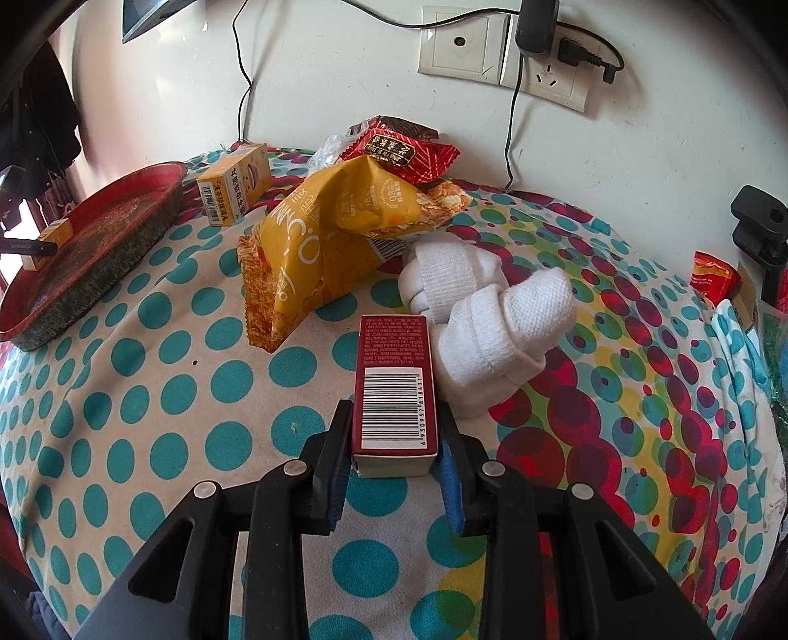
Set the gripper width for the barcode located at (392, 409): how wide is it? 2.1 cm.
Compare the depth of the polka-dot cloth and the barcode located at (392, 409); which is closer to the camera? The barcode.
